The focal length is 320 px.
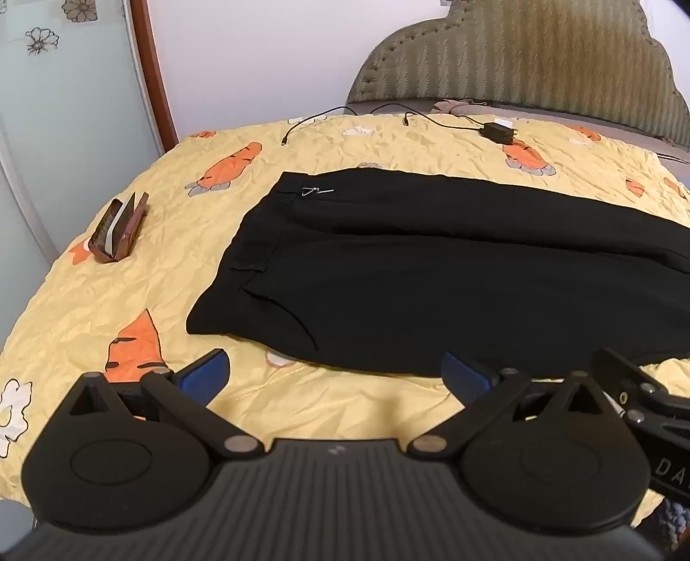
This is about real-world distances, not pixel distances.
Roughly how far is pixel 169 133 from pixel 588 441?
146.2 cm

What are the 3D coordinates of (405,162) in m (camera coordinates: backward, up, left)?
(-0.518, 0.191, -0.118)

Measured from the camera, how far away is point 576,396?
72 millimetres

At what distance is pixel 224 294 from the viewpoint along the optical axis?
30.0 centimetres

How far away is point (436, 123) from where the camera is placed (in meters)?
0.702

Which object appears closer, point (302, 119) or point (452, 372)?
point (452, 372)

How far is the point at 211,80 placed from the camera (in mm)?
1032

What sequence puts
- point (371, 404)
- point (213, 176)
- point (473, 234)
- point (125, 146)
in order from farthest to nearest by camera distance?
point (125, 146) → point (213, 176) → point (473, 234) → point (371, 404)

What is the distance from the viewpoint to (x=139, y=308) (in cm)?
30.1

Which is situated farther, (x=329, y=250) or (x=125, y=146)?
(x=125, y=146)

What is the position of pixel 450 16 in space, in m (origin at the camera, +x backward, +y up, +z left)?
(-0.832, 0.932, -0.412)

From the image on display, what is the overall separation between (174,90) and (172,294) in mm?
1165

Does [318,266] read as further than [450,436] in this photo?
Yes

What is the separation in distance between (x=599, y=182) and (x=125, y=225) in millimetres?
822

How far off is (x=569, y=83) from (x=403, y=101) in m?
0.770

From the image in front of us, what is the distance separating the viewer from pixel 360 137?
63.5 centimetres

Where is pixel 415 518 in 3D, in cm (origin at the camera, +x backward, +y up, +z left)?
(-4.0, -4.0, -1.3)

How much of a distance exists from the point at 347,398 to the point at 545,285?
0.223 m

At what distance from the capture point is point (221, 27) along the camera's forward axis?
88.9 centimetres

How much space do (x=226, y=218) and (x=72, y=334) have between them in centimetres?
26.1

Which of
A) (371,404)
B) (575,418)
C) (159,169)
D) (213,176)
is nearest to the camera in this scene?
(575,418)

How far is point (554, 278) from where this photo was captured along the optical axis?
277 millimetres

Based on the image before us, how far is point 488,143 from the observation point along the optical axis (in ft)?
1.899
